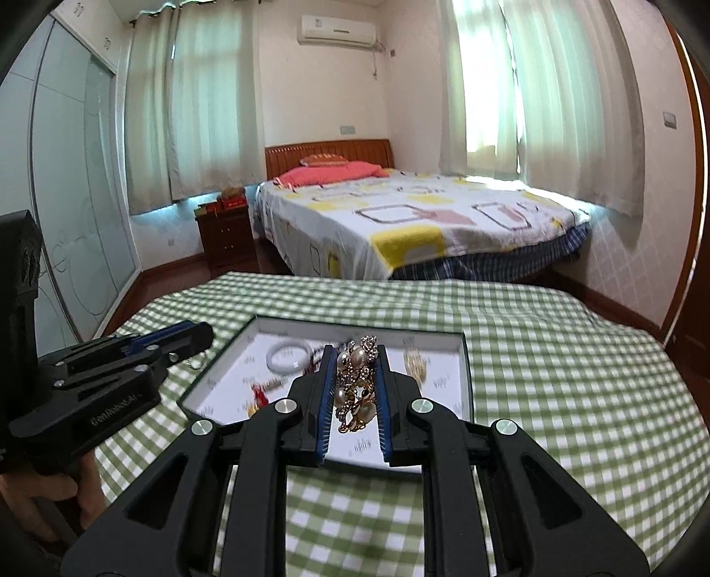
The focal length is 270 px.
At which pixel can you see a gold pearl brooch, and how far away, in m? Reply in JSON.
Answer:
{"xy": [355, 391], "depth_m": 0.111}

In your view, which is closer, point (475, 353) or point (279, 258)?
point (475, 353)

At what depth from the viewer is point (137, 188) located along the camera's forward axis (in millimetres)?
1736

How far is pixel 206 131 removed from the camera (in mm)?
1877

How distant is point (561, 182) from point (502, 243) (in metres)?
0.899

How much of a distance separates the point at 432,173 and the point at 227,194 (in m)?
1.824

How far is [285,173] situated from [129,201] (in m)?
1.544

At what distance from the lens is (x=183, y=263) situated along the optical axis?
226.1 centimetres

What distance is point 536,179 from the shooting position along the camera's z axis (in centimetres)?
134.5

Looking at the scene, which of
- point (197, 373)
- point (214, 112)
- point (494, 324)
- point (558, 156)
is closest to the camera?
point (197, 373)

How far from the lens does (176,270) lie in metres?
2.162

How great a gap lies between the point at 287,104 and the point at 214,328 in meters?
2.540

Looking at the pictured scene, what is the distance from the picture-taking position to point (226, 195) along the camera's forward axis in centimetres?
203.4

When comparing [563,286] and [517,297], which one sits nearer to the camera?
[517,297]

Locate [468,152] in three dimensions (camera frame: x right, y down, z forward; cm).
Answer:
(84.2, -99.8, 174.3)

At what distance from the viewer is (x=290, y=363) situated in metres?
0.370

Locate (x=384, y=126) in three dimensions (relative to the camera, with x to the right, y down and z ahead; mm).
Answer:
(331, -1789, 2679)

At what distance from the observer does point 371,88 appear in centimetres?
243.7
